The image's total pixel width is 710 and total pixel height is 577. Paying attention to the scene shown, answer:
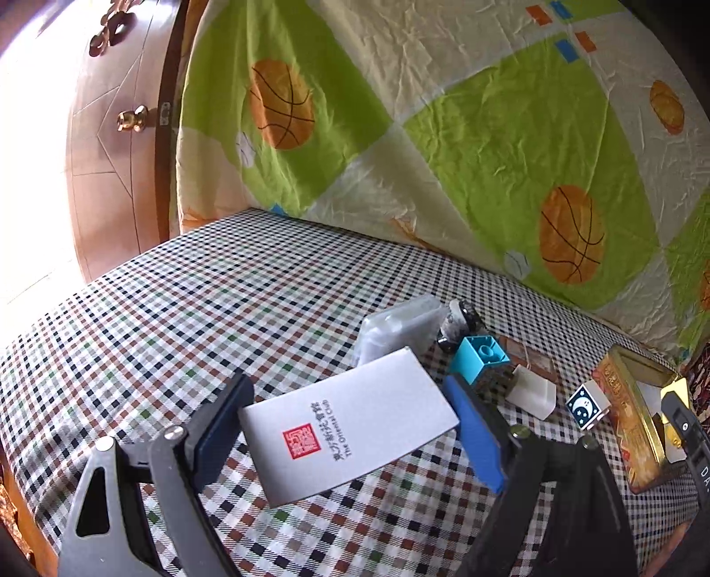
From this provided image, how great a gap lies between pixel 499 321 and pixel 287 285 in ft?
0.872

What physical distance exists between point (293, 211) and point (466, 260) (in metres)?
0.309

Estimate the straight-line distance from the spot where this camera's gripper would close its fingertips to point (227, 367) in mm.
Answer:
106

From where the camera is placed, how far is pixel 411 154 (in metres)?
0.362

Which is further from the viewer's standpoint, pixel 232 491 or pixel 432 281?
pixel 432 281

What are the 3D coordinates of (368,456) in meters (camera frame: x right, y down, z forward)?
(0.008, 0.052, 0.082)

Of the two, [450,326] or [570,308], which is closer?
[450,326]

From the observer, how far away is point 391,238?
44.3 cm

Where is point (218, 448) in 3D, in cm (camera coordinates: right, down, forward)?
(-4.3, 4.8, 7.4)

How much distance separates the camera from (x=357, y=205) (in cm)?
42.0

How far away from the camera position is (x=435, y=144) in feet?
1.093

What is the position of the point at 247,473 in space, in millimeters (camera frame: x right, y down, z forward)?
(-57, 97, 125)

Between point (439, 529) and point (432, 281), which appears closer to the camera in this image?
point (439, 529)

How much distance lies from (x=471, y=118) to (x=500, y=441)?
1.292ft

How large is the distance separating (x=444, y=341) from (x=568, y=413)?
16.1 centimetres

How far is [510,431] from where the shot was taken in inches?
2.74

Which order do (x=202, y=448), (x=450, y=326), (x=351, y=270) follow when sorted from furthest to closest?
(x=351, y=270)
(x=450, y=326)
(x=202, y=448)

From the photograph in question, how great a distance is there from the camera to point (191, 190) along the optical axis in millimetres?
455

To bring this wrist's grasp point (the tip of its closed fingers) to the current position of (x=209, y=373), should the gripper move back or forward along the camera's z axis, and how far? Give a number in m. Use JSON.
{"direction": "forward", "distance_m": 0.048}

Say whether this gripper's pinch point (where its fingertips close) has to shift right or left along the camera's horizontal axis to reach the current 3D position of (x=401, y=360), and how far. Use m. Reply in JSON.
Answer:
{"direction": "right", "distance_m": 0.023}

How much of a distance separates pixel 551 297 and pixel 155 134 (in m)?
0.861

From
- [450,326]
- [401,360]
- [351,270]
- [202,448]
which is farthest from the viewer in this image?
[351,270]

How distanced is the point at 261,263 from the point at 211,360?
16.2 centimetres

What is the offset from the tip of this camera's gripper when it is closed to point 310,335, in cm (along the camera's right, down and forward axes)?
(-3.1, -0.7, 10.4)

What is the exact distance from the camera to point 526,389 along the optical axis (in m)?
0.187

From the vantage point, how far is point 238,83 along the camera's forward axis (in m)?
0.337

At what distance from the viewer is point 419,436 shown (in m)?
0.087
